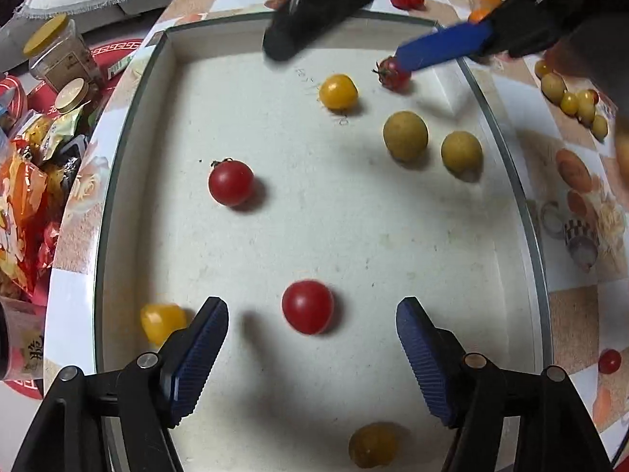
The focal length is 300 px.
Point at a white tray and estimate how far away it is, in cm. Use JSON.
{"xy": [382, 230], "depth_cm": 14.8}
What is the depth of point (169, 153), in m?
0.162
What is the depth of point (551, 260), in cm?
14.8
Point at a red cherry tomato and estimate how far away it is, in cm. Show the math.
Location: (307, 302)
Edges: (307, 280), (307, 334)
Size in pixels = 334 - 280 = 54 px
Physical size ≈ 2.3 cm
Depth = focal length * physical size / size in pixels = 300 * 2.3 / 54 = 12.8 cm
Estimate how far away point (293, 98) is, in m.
0.176
